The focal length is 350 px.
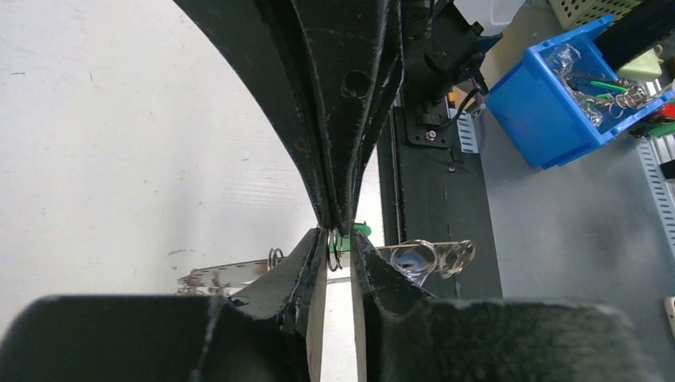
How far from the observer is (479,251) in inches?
17.74

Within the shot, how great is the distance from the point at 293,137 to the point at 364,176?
12.72 inches

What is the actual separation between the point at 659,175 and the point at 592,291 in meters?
0.294

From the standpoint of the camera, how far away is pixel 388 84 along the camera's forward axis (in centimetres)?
14.4

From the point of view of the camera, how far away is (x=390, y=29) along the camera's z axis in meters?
0.114

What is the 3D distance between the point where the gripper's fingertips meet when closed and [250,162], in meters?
0.287

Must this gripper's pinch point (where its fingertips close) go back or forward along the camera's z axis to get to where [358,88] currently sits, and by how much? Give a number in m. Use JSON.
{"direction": "back", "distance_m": 0.046}

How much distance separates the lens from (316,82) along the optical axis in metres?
0.103

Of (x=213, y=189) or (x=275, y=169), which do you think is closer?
(x=213, y=189)

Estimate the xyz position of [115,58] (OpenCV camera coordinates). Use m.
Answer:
(-0.271, -0.162, 0.409)

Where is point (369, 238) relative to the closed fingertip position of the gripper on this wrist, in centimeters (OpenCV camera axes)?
(3.5, 3.5, 26.7)

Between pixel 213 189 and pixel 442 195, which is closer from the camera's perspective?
pixel 213 189

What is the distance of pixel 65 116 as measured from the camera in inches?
14.68

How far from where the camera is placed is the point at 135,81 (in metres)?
0.406

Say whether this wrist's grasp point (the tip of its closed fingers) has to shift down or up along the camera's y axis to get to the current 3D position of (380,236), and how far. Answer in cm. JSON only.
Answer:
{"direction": "down", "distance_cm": 3.4}

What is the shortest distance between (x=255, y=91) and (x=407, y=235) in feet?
1.151

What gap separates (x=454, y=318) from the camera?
3.2 centimetres

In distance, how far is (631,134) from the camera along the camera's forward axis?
23.98 inches

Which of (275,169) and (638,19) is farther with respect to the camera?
(638,19)

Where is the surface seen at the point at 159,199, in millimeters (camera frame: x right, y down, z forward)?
(-196, 6, 370)

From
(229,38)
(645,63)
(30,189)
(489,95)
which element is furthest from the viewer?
(645,63)

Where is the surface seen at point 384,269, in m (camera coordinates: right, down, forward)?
(0.012, 0.021, 0.097)

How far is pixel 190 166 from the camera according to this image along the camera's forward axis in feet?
1.280

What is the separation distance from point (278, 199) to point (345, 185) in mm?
279

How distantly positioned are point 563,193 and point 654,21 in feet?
0.980

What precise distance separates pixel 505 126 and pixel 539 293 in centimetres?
24.5

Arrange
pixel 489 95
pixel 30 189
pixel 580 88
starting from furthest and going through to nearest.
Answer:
pixel 580 88 > pixel 489 95 > pixel 30 189
